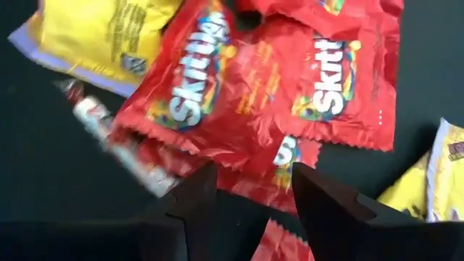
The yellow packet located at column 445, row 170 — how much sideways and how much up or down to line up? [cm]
right by 9.0 cm, down by 0.1 cm
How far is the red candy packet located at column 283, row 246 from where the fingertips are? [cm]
4.0 cm
